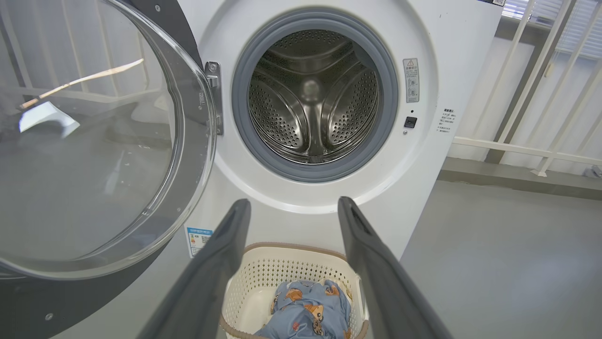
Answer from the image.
* **the basket at pixel (x=264, y=278) → the drum at pixel (x=313, y=94) length:** 18.0 inches
* **line length the point at (x=446, y=128) to the point at (x=523, y=293):** 25.6 inches
* **distance from camera to the drum at pixel (x=313, y=94):** 18.5 inches
* **the point at (x=312, y=178) distance from viewpoint:** 20.8 inches
* **the basket at pixel (x=264, y=278) camera distance:** 22.8 inches
* **estimated depth of the point at (x=446, y=128):** 17.7 inches
* **Euclidean the point at (x=204, y=53)–the point at (x=502, y=225):** 50.3 inches
* **camera-to-point at (x=204, y=53) distance:** 16.0 inches
